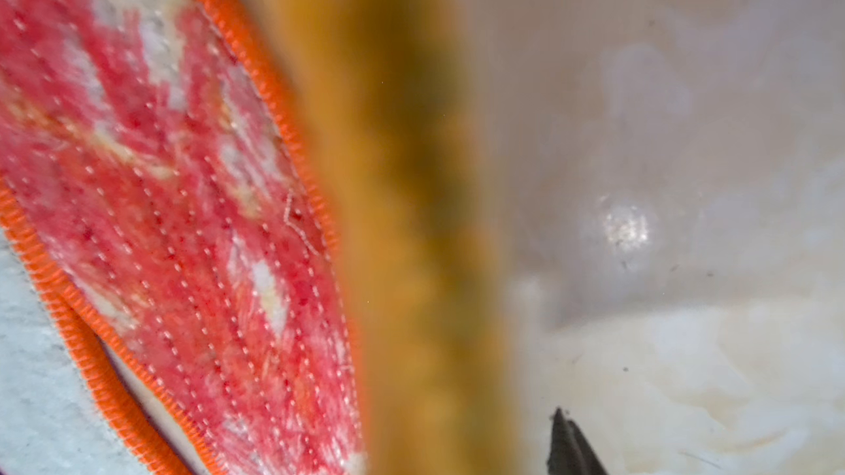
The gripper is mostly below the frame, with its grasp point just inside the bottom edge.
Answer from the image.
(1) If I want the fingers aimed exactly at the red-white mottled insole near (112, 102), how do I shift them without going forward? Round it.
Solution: left: 8 cm, up: 6 cm
